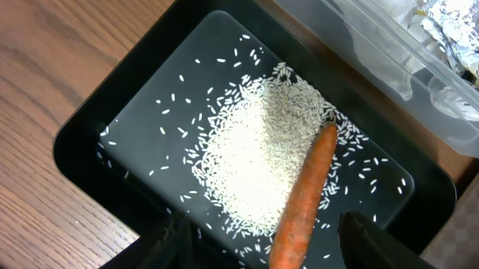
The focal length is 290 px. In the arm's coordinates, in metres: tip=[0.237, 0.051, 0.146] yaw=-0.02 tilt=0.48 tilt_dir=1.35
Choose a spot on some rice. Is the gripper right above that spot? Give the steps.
Rice: at (253, 168)
Where the gripper would land: (242, 166)
Offset right in the picture ~ 0.009 m
Offset up in the picture ~ -0.002 m
Picture right, in the arm's axes = (cos(yaw), sin(yaw)) = (cos(-0.02), sin(-0.02)) = (1.000, -0.020)
Picture up, in the arm's axes = (-sin(yaw), cos(yaw)) = (0.020, 1.000)
Move = offset right * picture right + offset up * picture up = 0.009 * (1.000, -0.020) + (-0.002) * (0.020, 1.000) = (0.009, -0.002) m
New position = tip + move = (0.237, 0.051) + (0.009, -0.002) = (0.246, 0.049) m
Length of the move = sqrt(0.009**2 + (-0.002)**2) = 0.009 m
Lined up (within 0.02 m)? 0.009 < 0.02, so yes
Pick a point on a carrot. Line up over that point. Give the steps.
Carrot: at (303, 198)
Where the gripper would land: (242, 166)
Offset right in the picture ~ 0.048 m
Offset up in the picture ~ -0.023 m
Picture right, in the arm's axes = (cos(yaw), sin(yaw)) = (cos(-0.02), sin(-0.02)) = (1.000, -0.020)
Picture up, in the arm's axes = (-sin(yaw), cos(yaw)) = (0.020, 1.000)
Move = offset right * picture right + offset up * picture up = 0.048 * (1.000, -0.020) + (-0.023) * (0.020, 1.000) = (0.048, -0.024) m
New position = tip + move = (0.237, 0.051) + (0.048, -0.024) = (0.285, 0.027) m
Length of the move = sqrt(0.048**2 + (-0.024)**2) = 0.054 m
Lined up to begin with (within 0.02 m)? 0.054 >= 0.02, so no
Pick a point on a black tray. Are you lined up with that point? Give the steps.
Black tray: at (95, 134)
Where the gripper would land: (242, 166)
Offset right in the picture ~ -0.124 m
Offset up in the picture ~ 0.028 m
Picture right, in the arm's axes = (cos(yaw), sin(yaw)) = (cos(-0.02), sin(-0.02)) = (1.000, -0.020)
Picture up, in the arm's axes = (-sin(yaw), cos(yaw)) = (0.020, 1.000)
Move = offset right * picture right + offset up * picture up = -0.124 * (1.000, -0.020) + 0.028 * (0.020, 1.000) = (-0.123, 0.030) m
New position = tip + move = (0.237, 0.051) + (-0.123, 0.030) = (0.114, 0.081) m
Length of the move = sqrt((-0.123)**2 + 0.030**2) = 0.127 m
Lined up (within 0.02 m)? 0.127 >= 0.02, so no
